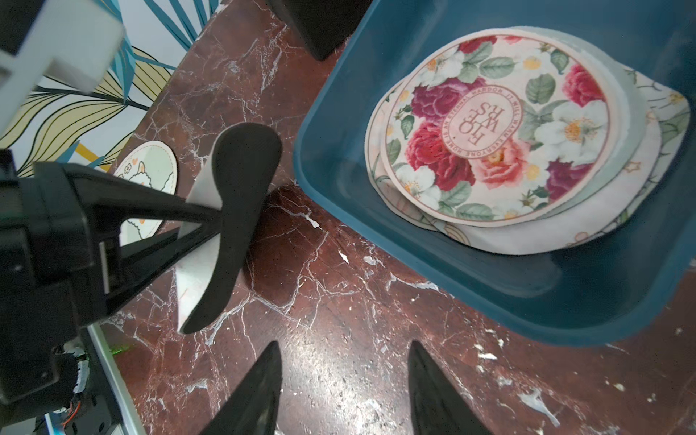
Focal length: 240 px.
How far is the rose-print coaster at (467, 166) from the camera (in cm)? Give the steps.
True size ≈ 17.5 cm
Edge pixels: (443, 47), (551, 208)
Size in pixels = √((551 − 443)² + (208 − 47)²) = 194 px
Depth = focal length × true size / size in pixels = 240 × 17.5 / 194 = 21.6 cm
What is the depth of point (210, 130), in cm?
37.7
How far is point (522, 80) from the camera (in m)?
0.209
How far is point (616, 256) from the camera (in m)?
0.153
